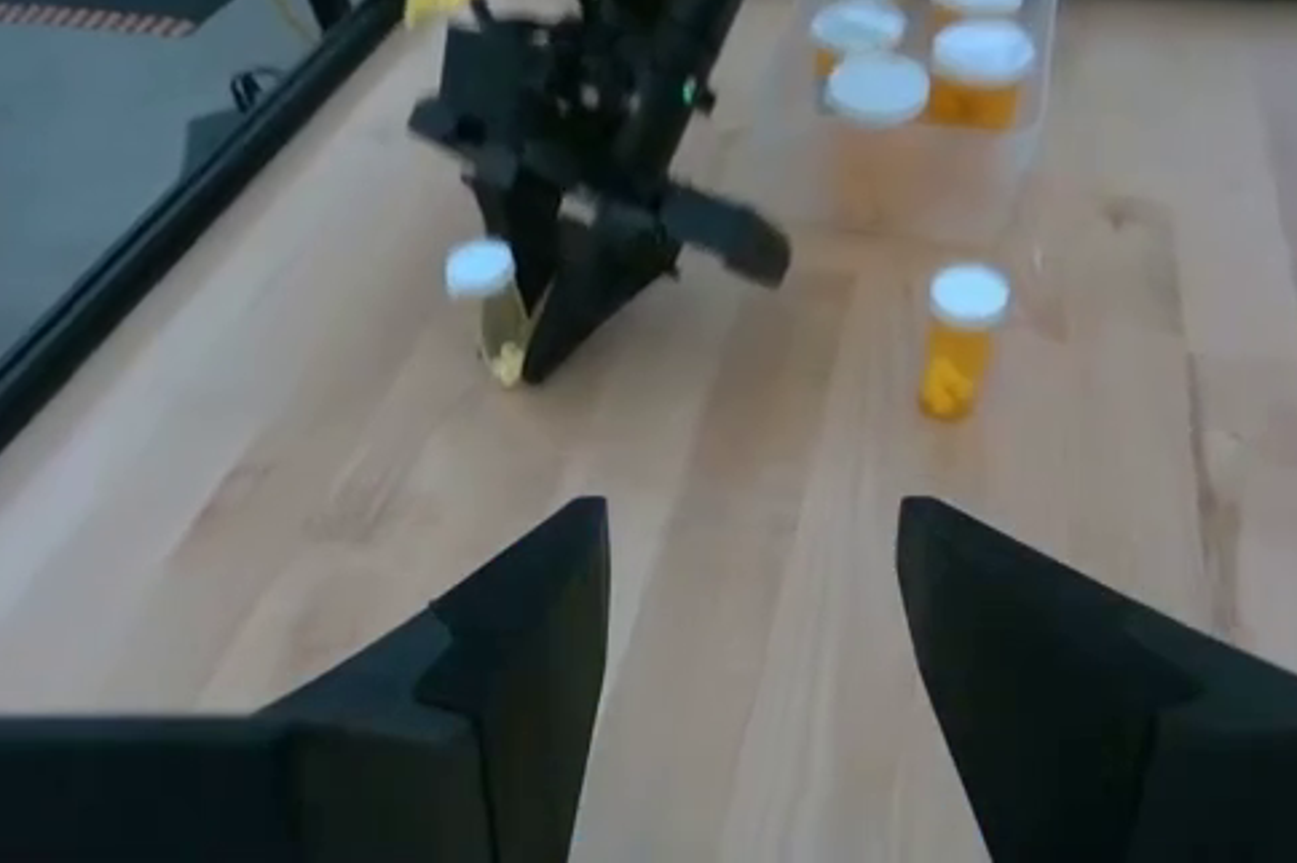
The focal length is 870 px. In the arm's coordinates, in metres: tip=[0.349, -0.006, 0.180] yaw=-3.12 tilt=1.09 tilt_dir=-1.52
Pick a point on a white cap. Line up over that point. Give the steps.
White cap: at (478, 274)
Where the gripper would land: below the picture
Gap right in the picture ≈ -0.096 m
Gap up in the picture ≈ 0.197 m
Picture right, in the arm's axes = (cos(yaw), sin(yaw)) = (cos(-3.12), sin(-3.12)) = (-1.000, -0.022)
Picture up, in the arm's axes = (-sin(yaw), cos(yaw)) = (0.022, -1.000)
Move = gap right * picture right + gap up * picture up = -0.096 * (-1.000, -0.022) + 0.197 * (0.022, -1.000) = (0.100, -0.195) m
Target = tip + move = (0.349, -0.006) + (0.100, -0.195) = (0.449, -0.201) m
Distance to move = sqrt(0.100^2 + (-0.195)^2) = 0.219 m
Lined up already (within 0.02 m)? 0.219 >= 0.02, so no
